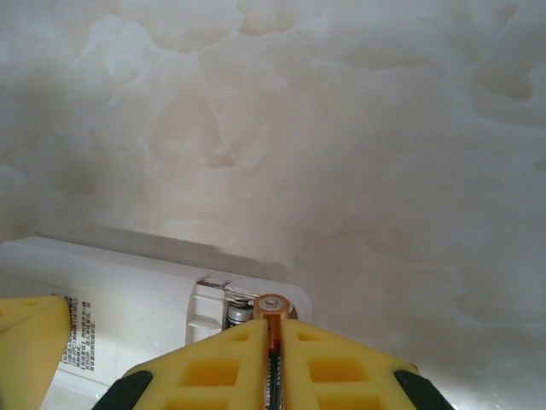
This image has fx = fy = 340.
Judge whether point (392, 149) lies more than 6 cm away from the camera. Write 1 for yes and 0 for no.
1
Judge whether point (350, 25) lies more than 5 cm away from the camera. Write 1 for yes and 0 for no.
1
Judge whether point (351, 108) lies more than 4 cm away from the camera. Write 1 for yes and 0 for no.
1
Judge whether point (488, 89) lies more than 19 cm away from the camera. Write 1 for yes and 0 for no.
0
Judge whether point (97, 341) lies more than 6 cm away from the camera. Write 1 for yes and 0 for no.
1
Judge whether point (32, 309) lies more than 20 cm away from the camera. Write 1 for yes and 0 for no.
0
